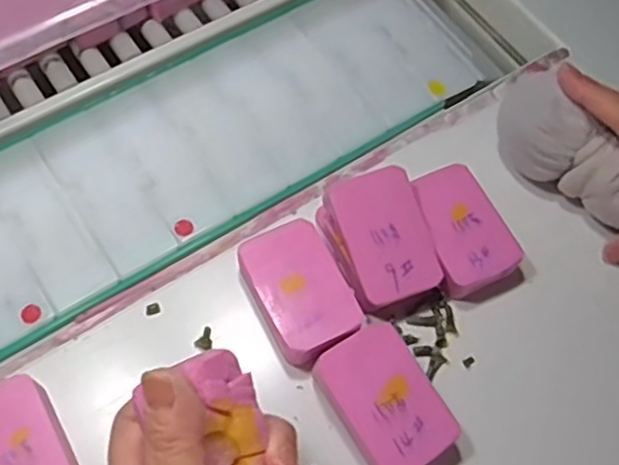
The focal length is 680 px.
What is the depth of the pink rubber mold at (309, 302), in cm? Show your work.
Endpoints: (265, 231), (328, 349)
Actual size ≈ 7.4 cm
Apparent size = √((328 - 265)² + (349 - 231)²) = 134 px
Depth = focal length · actual size / apparent size = 680 · 7.4 / 134 = 37.6 cm
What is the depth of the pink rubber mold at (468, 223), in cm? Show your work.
Endpoints: (445, 166), (491, 286)
Actual size ≈ 7.4 cm
Apparent size = √((491 - 445)² + (286 - 166)²) = 129 px
Depth = focal length · actual size / apparent size = 680 · 7.4 / 129 = 39.0 cm
